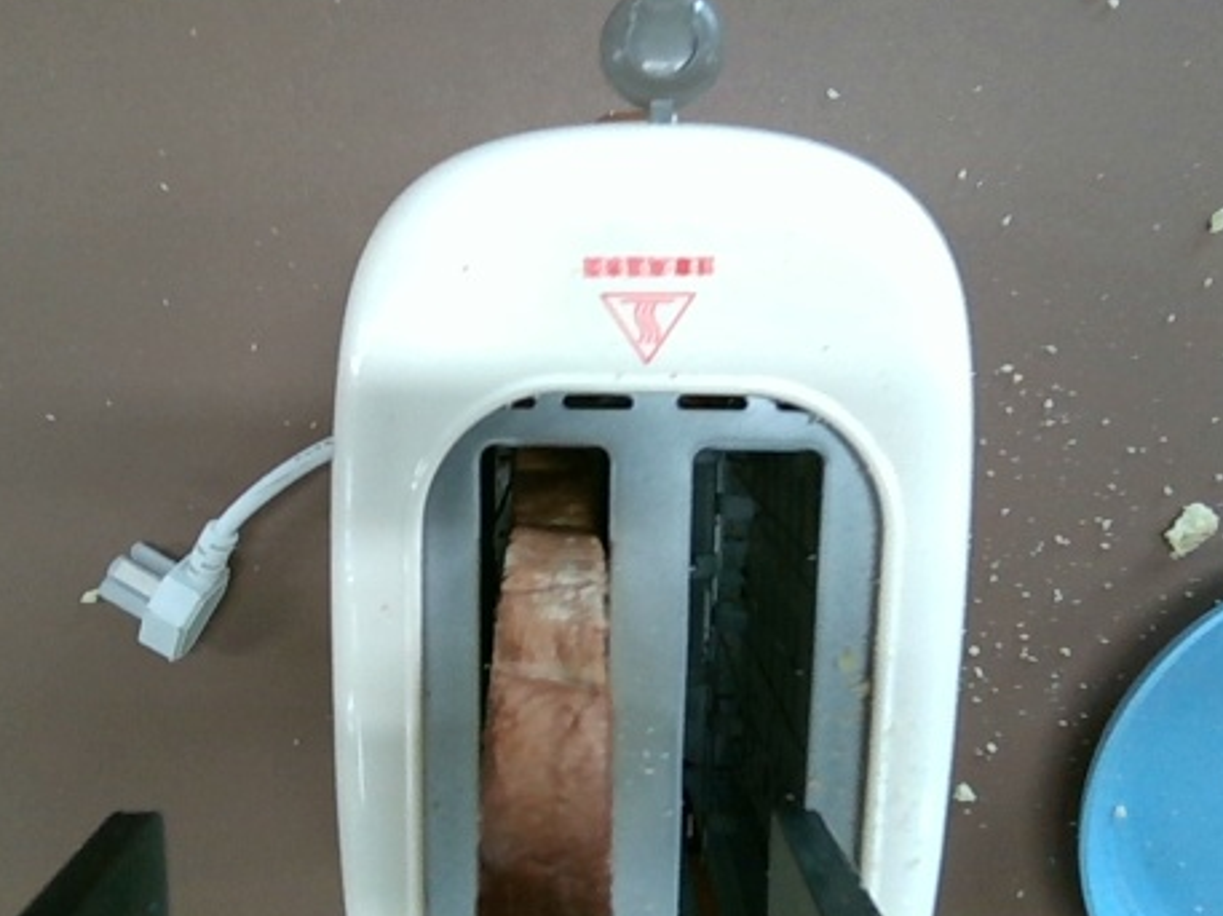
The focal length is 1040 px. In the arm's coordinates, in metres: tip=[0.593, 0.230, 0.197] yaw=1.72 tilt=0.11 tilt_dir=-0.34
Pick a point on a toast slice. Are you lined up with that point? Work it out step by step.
Toast slice: pixel (549, 780)
Where the gripper would land: (471, 835)
Error right in the picture: about 0.014 m
Error up in the picture: about 0.019 m
Picture right, in the arm's axes = (cos(yaw), sin(yaw)) = (cos(1.72), sin(1.72)) = (-0.149, 0.989)
Picture up, in the arm's axes = (-sin(yaw), cos(yaw)) = (-0.989, -0.149)
Move = error right * picture right + error up * picture up = 0.014 * (-0.149, 0.989) + 0.019 * (-0.989, -0.149) = (-0.021, 0.011) m
New position = tip + move = (0.593, 0.230) + (-0.021, 0.011) = (0.572, 0.241) m
Distance to move = sqrt((-0.021)^2 + 0.011^2) = 0.024 m
Lined up (within 0.02 m)? 0.024 >= 0.02, so no
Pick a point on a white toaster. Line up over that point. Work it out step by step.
White toaster: pixel (651, 376)
Where the gripper would land: (471, 835)
Error right in the picture: about 0.031 m
Error up in the picture: about 0.067 m
Picture right, in the arm's axes = (cos(yaw), sin(yaw)) = (cos(1.72), sin(1.72)) = (-0.149, 0.989)
Picture up, in the arm's axes = (-sin(yaw), cos(yaw)) = (-0.989, -0.149)
Move = error right * picture right + error up * picture up = 0.031 * (-0.149, 0.989) + 0.067 * (-0.989, -0.149) = (-0.071, 0.021) m
New position = tip + move = (0.593, 0.230) + (-0.071, 0.021) = (0.522, 0.251) m
Distance to move = sqrt((-0.071)^2 + 0.021^2) = 0.074 m
Lined up already (within 0.02 m)? 0.074 >= 0.02, so no
